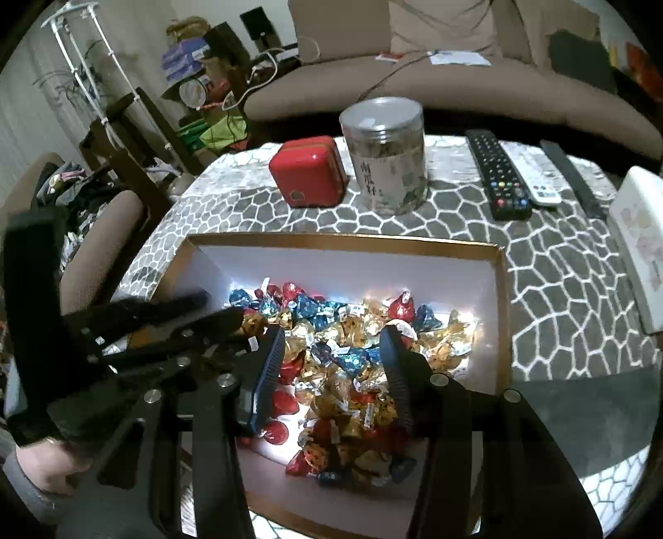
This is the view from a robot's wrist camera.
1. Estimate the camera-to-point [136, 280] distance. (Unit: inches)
14.6 in
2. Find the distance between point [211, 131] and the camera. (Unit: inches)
44.8 in
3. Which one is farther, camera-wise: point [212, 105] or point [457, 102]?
point [212, 105]
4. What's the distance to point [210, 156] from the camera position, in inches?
51.4 in
